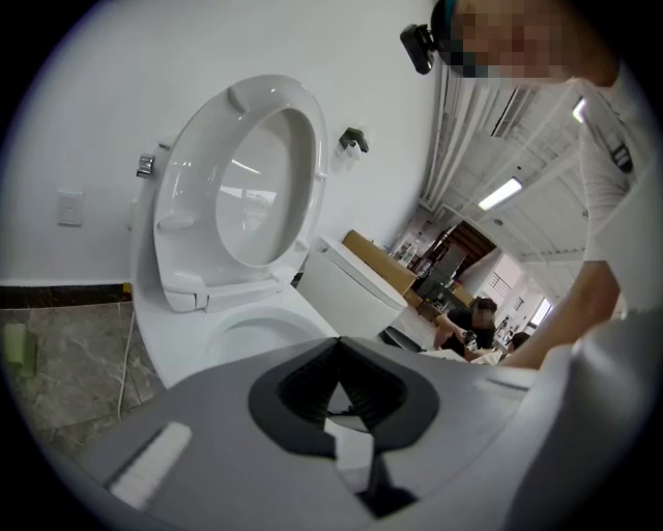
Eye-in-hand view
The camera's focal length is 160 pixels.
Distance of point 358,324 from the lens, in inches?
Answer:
34.6 inches.
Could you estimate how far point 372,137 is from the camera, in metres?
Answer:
0.755 metres.
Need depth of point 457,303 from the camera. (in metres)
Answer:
3.185 metres.
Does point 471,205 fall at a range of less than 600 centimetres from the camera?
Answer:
Yes.
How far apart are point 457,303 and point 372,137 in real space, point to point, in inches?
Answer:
160.1 inches.
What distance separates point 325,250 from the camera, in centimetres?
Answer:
93.4 centimetres.
